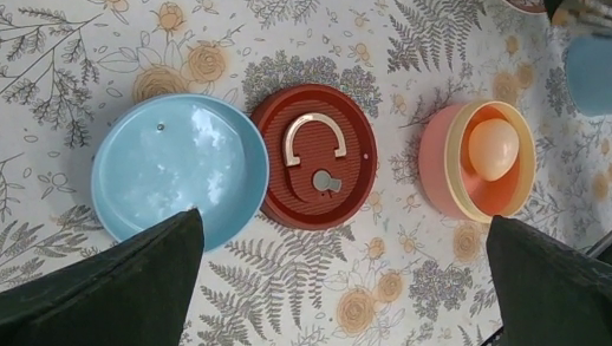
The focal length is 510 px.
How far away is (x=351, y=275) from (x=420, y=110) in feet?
0.55

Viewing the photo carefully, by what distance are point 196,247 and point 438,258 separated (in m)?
0.38

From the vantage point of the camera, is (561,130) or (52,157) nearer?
(52,157)

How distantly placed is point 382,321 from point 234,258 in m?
0.15

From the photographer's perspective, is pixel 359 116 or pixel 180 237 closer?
pixel 180 237

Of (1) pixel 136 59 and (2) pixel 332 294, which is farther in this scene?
(2) pixel 332 294

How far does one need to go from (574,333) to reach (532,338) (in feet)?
0.08

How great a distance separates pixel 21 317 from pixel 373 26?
0.42 metres

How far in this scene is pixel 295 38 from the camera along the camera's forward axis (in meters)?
0.41

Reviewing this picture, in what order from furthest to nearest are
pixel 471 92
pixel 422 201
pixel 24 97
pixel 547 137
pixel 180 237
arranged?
pixel 547 137 > pixel 471 92 > pixel 422 201 > pixel 24 97 > pixel 180 237

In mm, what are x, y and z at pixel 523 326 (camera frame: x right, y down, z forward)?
(51, 36, 116)

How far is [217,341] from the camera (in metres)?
0.38

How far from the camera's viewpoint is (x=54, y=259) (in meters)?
0.33

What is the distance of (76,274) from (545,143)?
578 millimetres

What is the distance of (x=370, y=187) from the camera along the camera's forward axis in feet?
1.38

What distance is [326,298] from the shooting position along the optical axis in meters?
0.42

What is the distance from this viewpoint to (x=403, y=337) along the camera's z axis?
1.525 ft

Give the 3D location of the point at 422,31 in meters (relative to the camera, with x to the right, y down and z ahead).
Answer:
(0.113, -0.137, 0.480)

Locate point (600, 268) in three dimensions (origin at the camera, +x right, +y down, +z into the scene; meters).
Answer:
(0.058, 0.019, 0.095)

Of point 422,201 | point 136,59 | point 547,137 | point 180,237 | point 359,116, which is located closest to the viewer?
point 180,237

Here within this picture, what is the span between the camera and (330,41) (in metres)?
0.43

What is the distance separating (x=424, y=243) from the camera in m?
0.48

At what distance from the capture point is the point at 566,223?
0.59 metres
